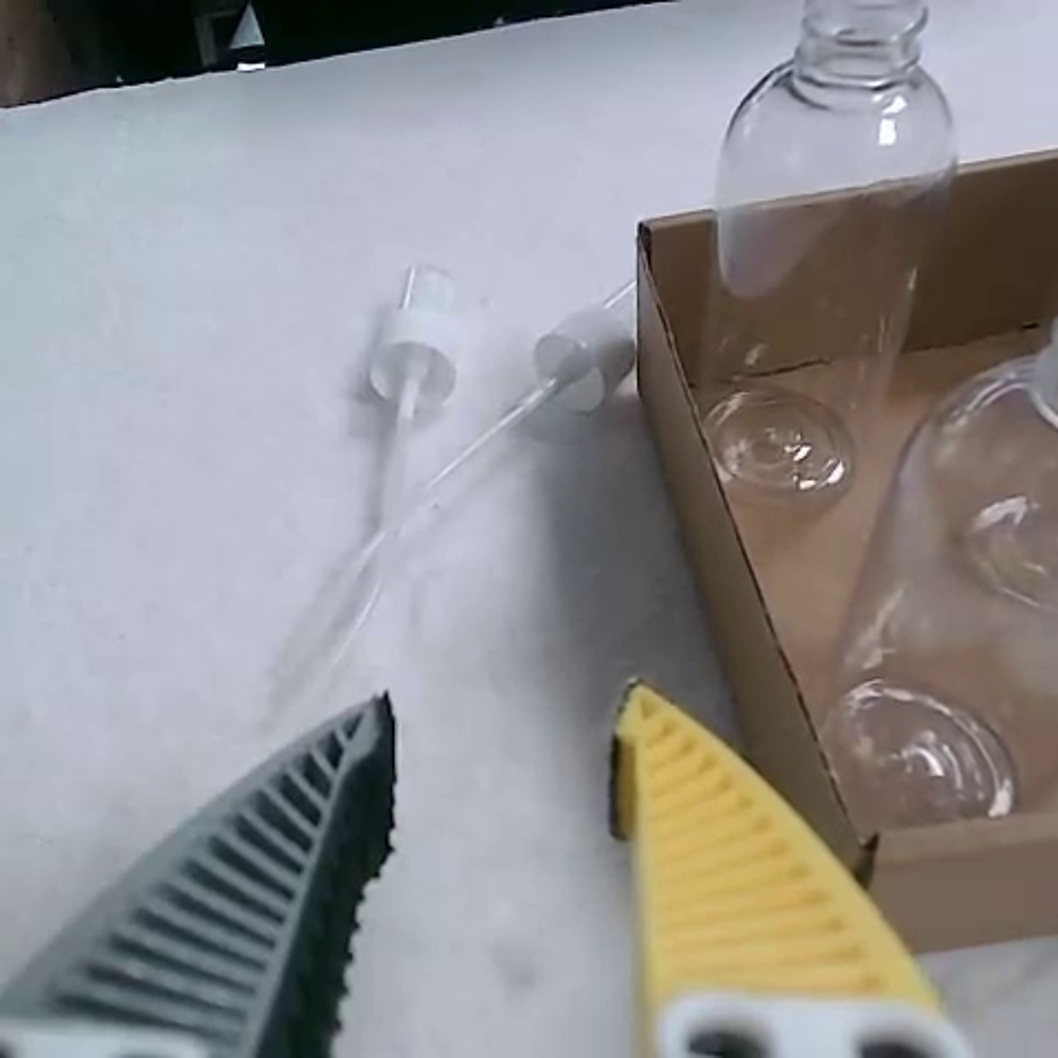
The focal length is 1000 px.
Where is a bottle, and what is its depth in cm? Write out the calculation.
Position in the image: (814, 274)
Edges: (716, 214), (915, 274)
Apparent size = sqrt((915 - 716)^2 + (274 - 214)^2) = 208 px
Real size: about 3.9 cm
Distance from the camera = focal length * real size / apparent size = 1000 * 3.9 / 208 = 18.8 cm
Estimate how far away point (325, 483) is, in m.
0.247
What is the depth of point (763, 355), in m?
0.212
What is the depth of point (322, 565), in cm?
23.4
